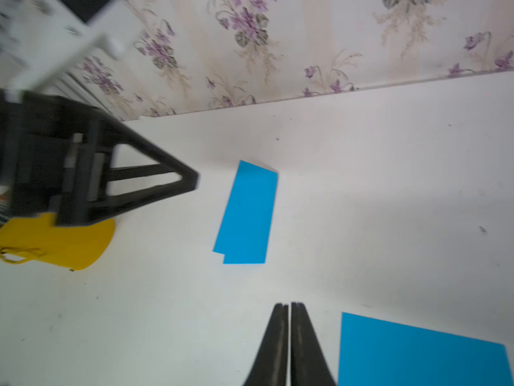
Query: How far would my fingertips travel in a straight line to get to the flat blue sheet at (418, 354)? (in centimeters) Answer in JSON.
Result: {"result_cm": 14.9}
